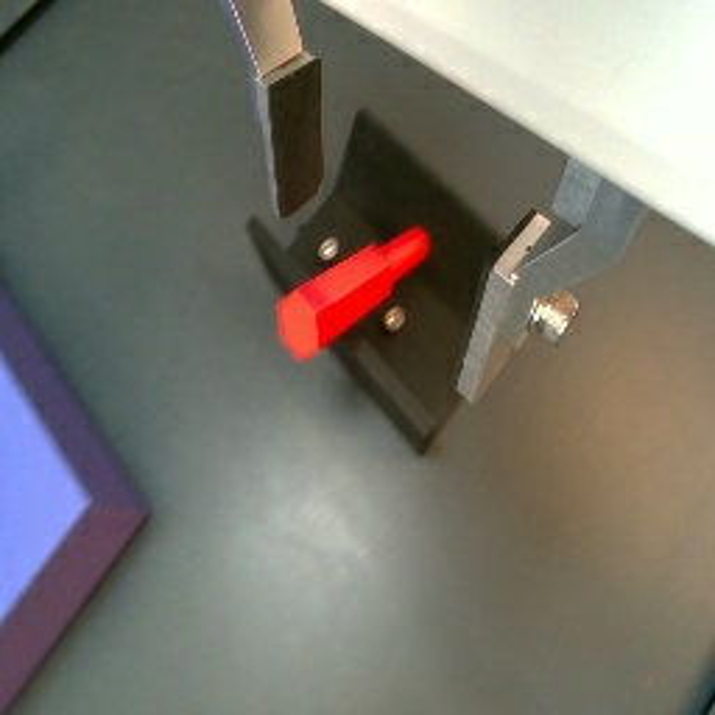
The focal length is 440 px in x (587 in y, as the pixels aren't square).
Need to know the nearer one: the point at (107,230) or the point at (328,599).
point at (328,599)
Compared with the point at (188,671), is the point at (372,222) farther from the camera?
Yep.
How far back from the lens is the point at (26,222), in inches?
11.8
Depth reading at the point at (565,311), in inches?
4.5
Tell me the distance from the camera to the point at (141,135). [inches]
12.1
Taking depth into account, what's the distance between the point at (141,135) and the point at (107,230), in inches?
2.3
How far from the point at (188,671) is the point at (328,599), in inches?
3.0
